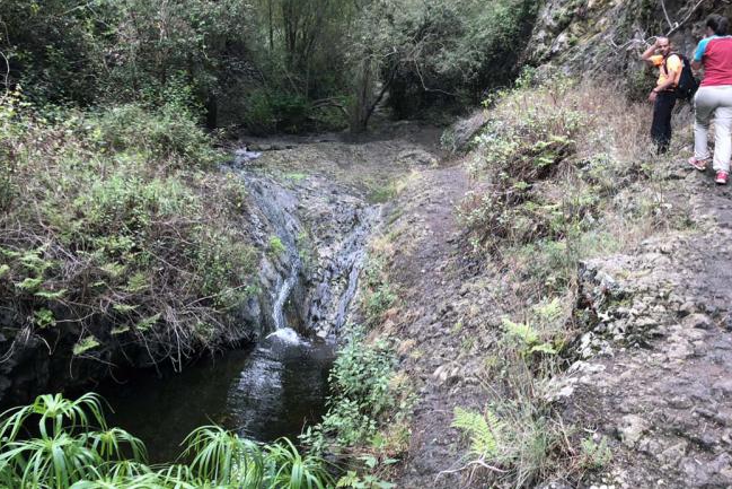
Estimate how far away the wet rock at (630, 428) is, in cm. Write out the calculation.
Endpoints: (639, 416), (622, 442)
Real size: about 20.9 cm
Size in pixels = sqrt((639 - 622)^2 + (442 - 416)^2) = 31 px
Focal length: about 460 px
Distance = focal length * real size / size in pixels = 460 * 20.9 / 31 = 310.1 cm
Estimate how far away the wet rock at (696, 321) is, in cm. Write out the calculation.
Endpoints: (683, 318), (711, 322)
Real size: about 22.6 cm
Size in pixels = sqrt((711 - 683)^2 + (322 - 318)^2) = 28 px
Distance = focal length * real size / size in pixels = 460 * 22.6 / 28 = 371.3 cm
